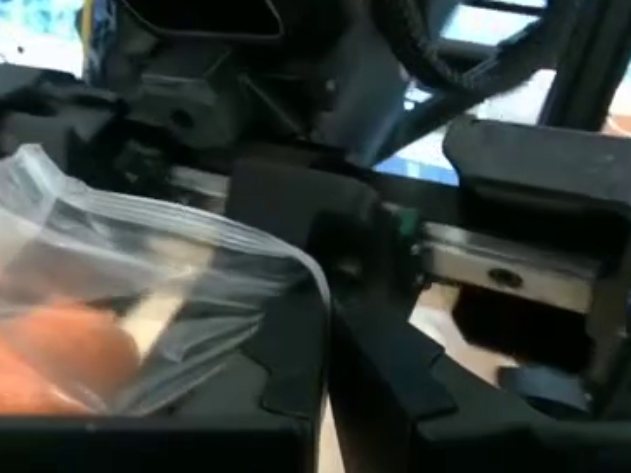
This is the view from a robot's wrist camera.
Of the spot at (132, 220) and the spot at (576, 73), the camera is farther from the spot at (576, 73).
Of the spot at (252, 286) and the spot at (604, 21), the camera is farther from the spot at (604, 21).
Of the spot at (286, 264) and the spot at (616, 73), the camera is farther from the spot at (616, 73).
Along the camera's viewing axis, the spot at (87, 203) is 12.7 centimeters out.
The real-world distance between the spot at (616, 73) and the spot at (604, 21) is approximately 3.5 centimeters.
